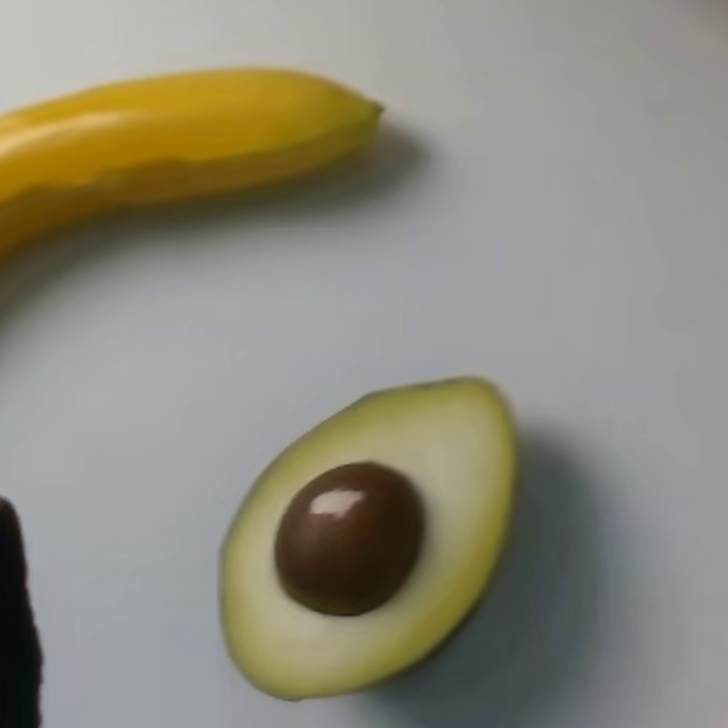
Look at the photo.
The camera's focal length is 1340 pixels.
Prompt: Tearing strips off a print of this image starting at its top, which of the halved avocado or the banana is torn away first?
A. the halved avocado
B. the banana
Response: B

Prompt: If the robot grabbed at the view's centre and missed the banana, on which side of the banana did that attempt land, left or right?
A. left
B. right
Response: B

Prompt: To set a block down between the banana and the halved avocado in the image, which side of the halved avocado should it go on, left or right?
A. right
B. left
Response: B

